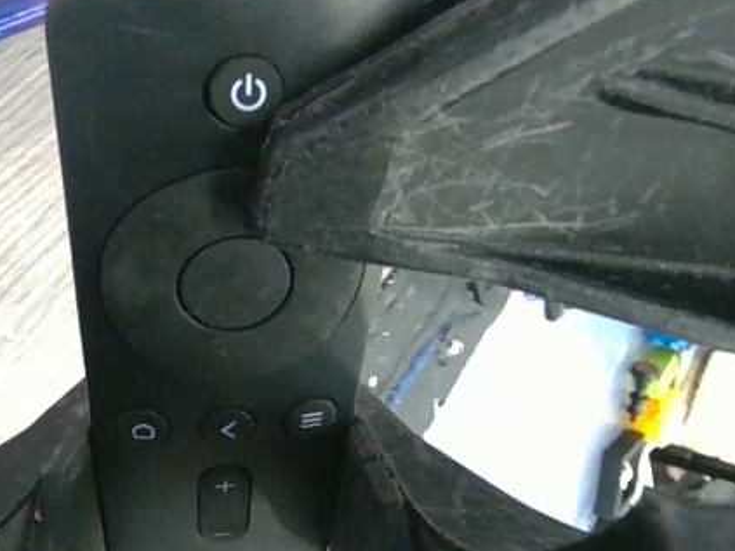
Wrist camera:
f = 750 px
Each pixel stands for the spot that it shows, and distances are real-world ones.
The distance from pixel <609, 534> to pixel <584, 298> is 5.4 cm.
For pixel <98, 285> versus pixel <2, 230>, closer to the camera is pixel <98, 285>.
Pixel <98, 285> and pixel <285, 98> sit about 3.2 cm from each other.
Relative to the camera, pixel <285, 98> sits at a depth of 8.1 cm.
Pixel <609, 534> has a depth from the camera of 3.9 cm.
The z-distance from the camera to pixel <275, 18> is 7.7 cm.
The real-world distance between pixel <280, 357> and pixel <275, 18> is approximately 4.2 cm.
